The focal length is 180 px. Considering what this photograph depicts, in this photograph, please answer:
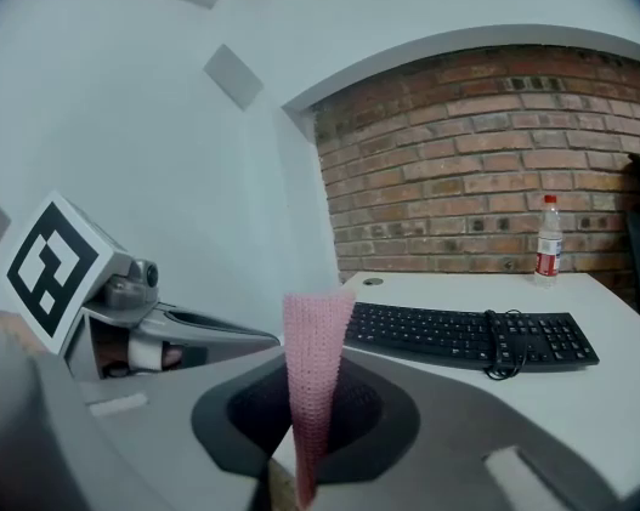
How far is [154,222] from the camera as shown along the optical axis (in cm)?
38.7

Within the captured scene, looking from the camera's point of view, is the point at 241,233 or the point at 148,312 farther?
the point at 241,233

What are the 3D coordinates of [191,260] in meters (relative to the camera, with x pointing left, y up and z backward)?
(0.363, -0.014, -0.453)

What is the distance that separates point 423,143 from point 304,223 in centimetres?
47.3

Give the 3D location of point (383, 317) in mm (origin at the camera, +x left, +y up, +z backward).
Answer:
(-123, -120, -337)

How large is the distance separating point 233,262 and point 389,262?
0.531m

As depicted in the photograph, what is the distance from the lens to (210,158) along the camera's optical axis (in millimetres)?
499

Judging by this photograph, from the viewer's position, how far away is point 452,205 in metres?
0.479

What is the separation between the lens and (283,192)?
57.8 cm

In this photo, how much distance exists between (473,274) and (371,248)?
13.89 inches

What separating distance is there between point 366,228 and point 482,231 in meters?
0.381

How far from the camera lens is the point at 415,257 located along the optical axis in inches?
22.86

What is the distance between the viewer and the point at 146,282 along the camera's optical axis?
0.350 feet

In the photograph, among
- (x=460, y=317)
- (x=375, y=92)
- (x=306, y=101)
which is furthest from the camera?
(x=306, y=101)

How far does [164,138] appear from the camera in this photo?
387 millimetres

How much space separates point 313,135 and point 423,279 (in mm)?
679

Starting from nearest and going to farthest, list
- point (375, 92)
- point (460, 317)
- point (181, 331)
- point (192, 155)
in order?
1. point (181, 331)
2. point (460, 317)
3. point (192, 155)
4. point (375, 92)

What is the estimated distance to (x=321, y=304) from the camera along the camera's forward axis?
74mm

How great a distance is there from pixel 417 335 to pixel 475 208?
43.7 centimetres

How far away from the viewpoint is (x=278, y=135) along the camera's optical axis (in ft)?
1.809

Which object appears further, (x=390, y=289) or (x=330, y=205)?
(x=330, y=205)

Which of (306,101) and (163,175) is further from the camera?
(306,101)

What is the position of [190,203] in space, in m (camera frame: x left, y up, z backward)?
(0.379, 0.154, -0.457)
